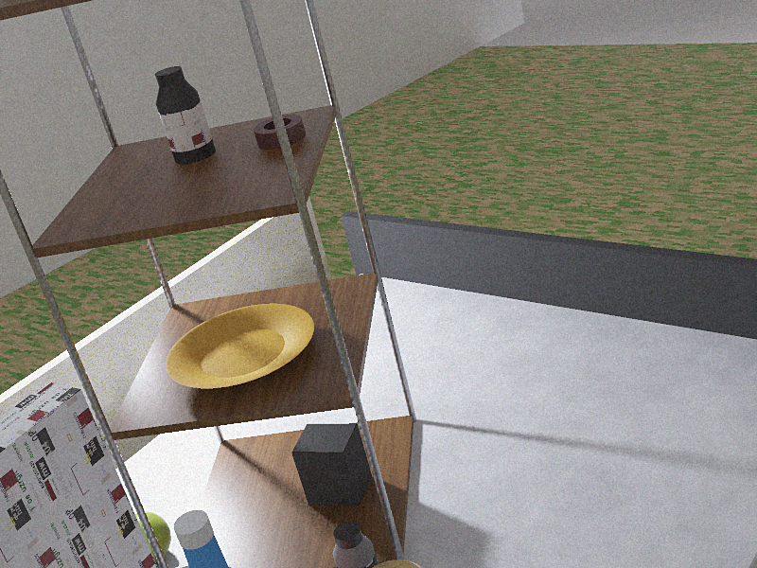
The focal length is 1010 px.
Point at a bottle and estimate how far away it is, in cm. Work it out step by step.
Pixel: (353, 547)
Edge pixels: (335, 544), (372, 544)
Apparent size = 372 - 335 = 37 px
Physical size ≈ 4.2 cm
Depth = focal length · physical size / apparent size = 1010 · 4.2 / 37 = 114.6 cm
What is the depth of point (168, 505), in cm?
138.1
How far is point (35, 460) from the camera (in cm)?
104.8
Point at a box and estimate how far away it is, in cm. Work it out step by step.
Pixel: (332, 464)
Edge pixels: (331, 423), (331, 505)
Apparent size = 505 - 423 = 82 px
Physical size ≈ 10.3 cm
Depth = focal length · physical size / apparent size = 1010 · 10.3 / 82 = 126.9 cm
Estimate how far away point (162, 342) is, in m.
1.279
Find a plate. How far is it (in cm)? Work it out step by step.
Pixel: (239, 346)
Edge pixels: (167, 370), (312, 321)
Apparent size = √((312 - 167)² + (370 - 321)²) = 153 px
Physical size ≈ 17.8 cm
Depth = focal length · physical size / apparent size = 1010 · 17.8 / 153 = 117.5 cm
